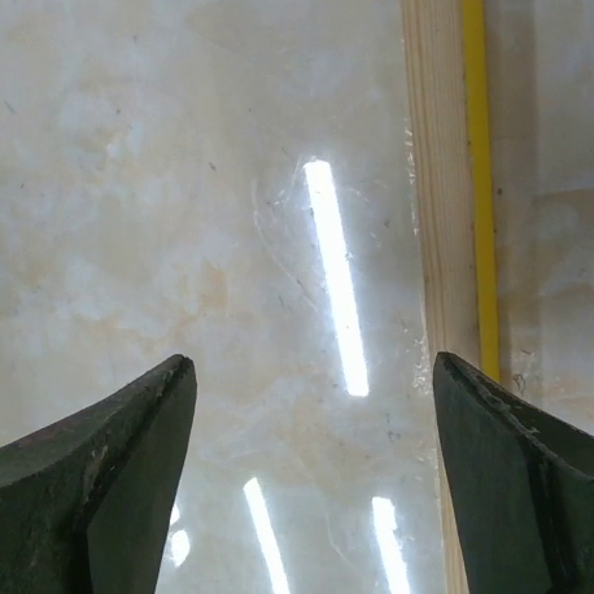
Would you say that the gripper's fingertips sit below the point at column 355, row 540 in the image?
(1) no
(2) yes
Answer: 1
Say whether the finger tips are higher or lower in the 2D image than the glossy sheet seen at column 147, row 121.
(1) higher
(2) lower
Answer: 2
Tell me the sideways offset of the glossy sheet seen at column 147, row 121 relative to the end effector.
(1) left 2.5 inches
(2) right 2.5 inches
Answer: 1
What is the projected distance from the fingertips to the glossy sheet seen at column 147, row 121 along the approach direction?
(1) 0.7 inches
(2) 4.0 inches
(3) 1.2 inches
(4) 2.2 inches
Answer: 2
